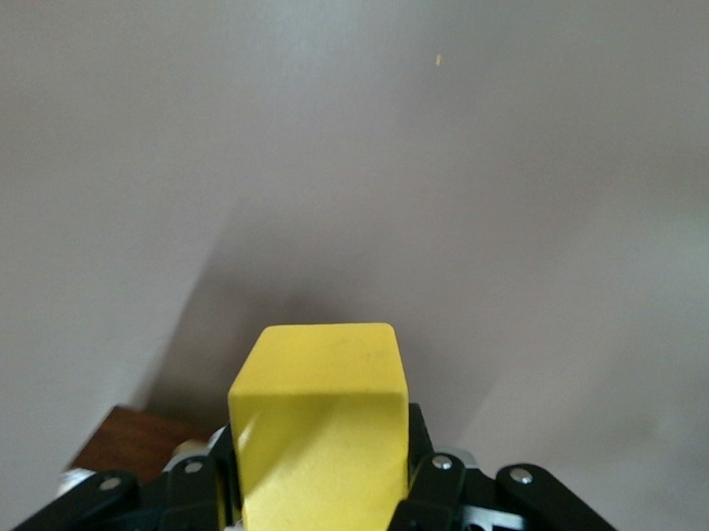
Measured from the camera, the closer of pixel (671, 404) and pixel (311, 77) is pixel (311, 77).
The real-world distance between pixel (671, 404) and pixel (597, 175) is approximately 326 mm.
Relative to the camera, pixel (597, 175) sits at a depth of 442 mm.
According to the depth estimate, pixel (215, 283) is 424 mm from the camera.
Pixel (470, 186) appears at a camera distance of 429 mm.
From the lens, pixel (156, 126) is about 378 mm away.
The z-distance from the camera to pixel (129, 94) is 368 mm.
